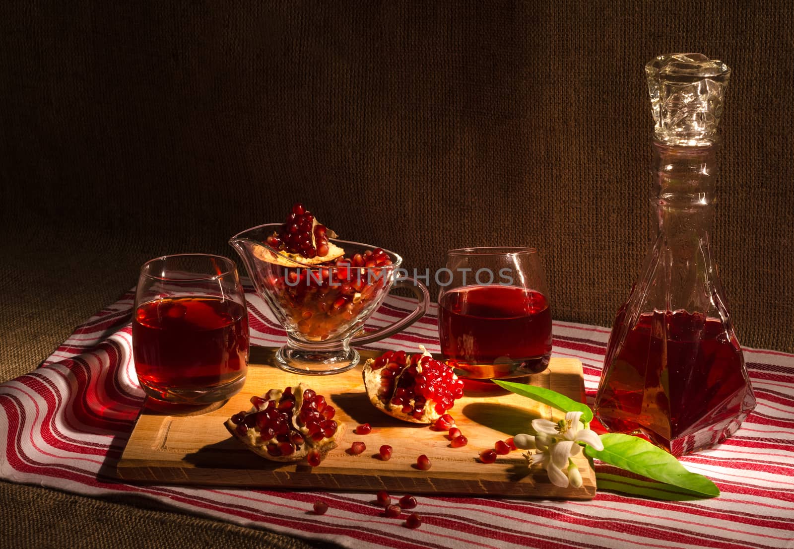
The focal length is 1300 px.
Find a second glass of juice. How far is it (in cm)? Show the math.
Location: (494, 312)
Opposite edges: (484, 248), (503, 377)
Apparent span = √((503 - 484)² + (377 - 248)²) = 130 px
Physical span ≈ 9.6 cm
Distance from the camera = focal length · physical span / apparent span = 1300 · 9.6 / 130 = 96.0 cm
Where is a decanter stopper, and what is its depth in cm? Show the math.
Location: (687, 97)
Opposite edges: (687, 53), (687, 145)
Apparent span = 145 - 53 = 92 px
Physical span ≈ 6.1 cm
Distance from the camera = focal length · physical span / apparent span = 1300 · 6.1 / 92 = 86.2 cm
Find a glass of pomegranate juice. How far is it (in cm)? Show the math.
Location: (190, 330)
Opposite edges: (186, 253), (193, 403)
Apparent span = √((193 - 186)² + (403 - 253)²) = 150 px
Physical span ≈ 10.6 cm
Distance from the camera = focal length · physical span / apparent span = 1300 · 10.6 / 150 = 91.9 cm
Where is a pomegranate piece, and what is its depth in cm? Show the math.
Location: (287, 427)
Opposite edges: (228, 420), (344, 430)
Apparent span = √((344 - 228)² + (430 - 420)²) = 116 px
Physical span ≈ 7.7 cm
Distance from the camera = focal length · physical span / apparent span = 1300 · 7.7 / 116 = 86.3 cm
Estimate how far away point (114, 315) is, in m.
1.17
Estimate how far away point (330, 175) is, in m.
1.29
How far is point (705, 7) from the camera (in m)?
1.11
